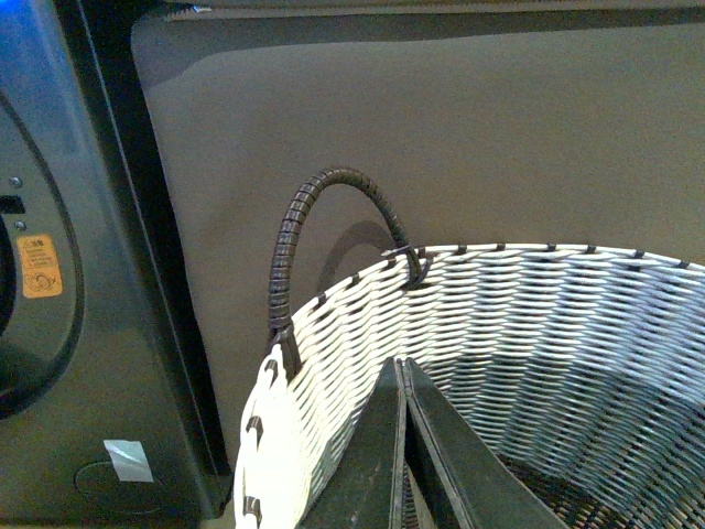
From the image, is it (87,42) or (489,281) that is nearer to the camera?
(87,42)

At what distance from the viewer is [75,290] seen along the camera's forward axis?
37.9 cm

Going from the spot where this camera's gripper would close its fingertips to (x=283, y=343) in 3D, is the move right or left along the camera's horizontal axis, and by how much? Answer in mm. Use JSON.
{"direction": "left", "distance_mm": 46}

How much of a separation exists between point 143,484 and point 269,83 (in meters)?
0.480

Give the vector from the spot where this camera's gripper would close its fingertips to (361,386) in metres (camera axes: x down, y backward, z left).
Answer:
(0.071, -0.251, 0.001)

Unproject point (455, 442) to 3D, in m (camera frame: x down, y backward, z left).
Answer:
(0.028, -0.071, -0.017)

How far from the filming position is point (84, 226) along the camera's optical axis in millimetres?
343

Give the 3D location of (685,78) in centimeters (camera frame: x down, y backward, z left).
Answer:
(-13.1, -29.8, -22.8)

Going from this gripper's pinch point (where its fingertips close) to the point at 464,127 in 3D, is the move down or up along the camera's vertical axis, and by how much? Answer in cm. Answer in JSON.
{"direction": "up", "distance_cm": 12.6}

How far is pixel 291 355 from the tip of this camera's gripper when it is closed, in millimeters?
155

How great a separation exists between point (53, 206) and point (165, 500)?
1.268ft

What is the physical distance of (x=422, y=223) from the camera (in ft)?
1.170

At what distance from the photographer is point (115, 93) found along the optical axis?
1.017 ft

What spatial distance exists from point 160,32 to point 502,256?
0.985 ft

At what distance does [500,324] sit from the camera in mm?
394

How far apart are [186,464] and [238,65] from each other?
0.426 m

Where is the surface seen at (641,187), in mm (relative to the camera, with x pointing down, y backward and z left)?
(-64, -337, -224)

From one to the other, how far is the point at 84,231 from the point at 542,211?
0.366 meters

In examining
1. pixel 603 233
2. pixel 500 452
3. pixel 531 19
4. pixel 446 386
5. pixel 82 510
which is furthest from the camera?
pixel 82 510

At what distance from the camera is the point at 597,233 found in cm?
35.8

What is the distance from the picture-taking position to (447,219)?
0.355 metres

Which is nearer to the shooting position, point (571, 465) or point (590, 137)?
point (590, 137)

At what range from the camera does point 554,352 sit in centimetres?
40.8

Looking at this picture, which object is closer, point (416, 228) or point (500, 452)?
point (416, 228)

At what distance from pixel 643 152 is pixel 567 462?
31.5 centimetres

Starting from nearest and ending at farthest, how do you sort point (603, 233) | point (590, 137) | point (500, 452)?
point (590, 137)
point (603, 233)
point (500, 452)

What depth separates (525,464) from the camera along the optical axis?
47.2cm
